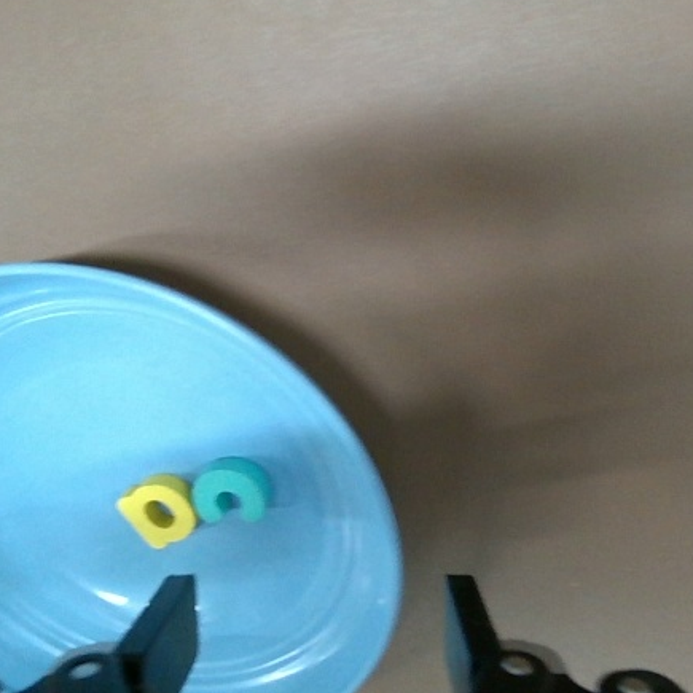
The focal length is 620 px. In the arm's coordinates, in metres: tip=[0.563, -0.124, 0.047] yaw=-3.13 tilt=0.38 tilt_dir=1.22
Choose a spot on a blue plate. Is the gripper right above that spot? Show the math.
Blue plate: at (5, 394)
Spot straight below the gripper: (343, 508)
Offset right in the picture ≈ -0.116 m
Offset up in the picture ≈ 0.031 m
Picture right, in the arm's axes = (cos(yaw), sin(yaw)) = (cos(-3.13), sin(-3.13)) = (-1.000, -0.012)
Picture up, in the arm's axes = (-sin(yaw), cos(yaw)) = (0.012, -1.000)
Move = offset right * picture right + offset up * picture up = -0.116 * (-1.000, -0.012) + 0.031 * (0.012, -1.000) = (0.116, -0.030) m
Goal = tip + move = (0.563, -0.124) + (0.116, -0.030) = (0.679, -0.154) m
Distance to move = sqrt(0.116^2 + (-0.030)^2) = 0.120 m
Lined up (within 0.02 m)? 0.120 >= 0.02, so no
